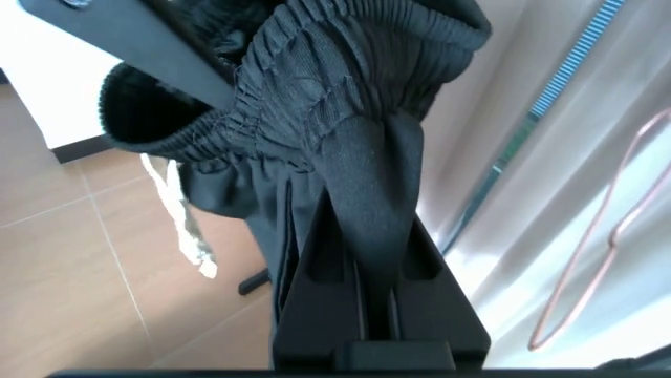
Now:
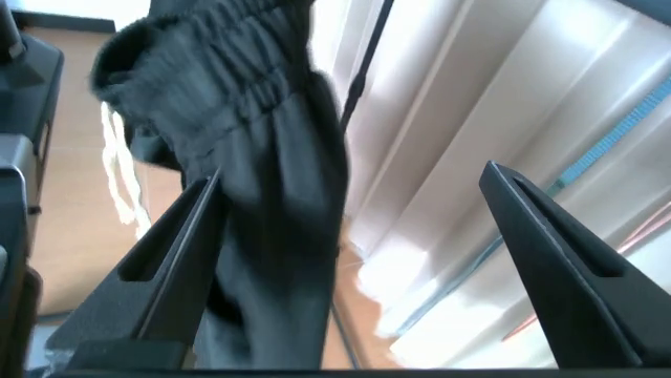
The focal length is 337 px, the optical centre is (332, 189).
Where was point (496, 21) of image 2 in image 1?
out of view
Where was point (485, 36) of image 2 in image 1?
out of view
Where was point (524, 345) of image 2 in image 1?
[526, 288]
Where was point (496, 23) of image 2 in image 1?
out of view
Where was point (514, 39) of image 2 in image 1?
out of view
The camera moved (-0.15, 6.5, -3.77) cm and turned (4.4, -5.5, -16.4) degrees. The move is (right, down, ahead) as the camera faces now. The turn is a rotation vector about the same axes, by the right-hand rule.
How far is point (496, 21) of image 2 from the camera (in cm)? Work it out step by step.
Same point in image 1: out of view, so can't triangulate
Depth ≈ 71.6 cm
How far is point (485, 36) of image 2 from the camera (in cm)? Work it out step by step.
Same point in image 1: out of view, so can't triangulate
Depth ≈ 74.7 cm
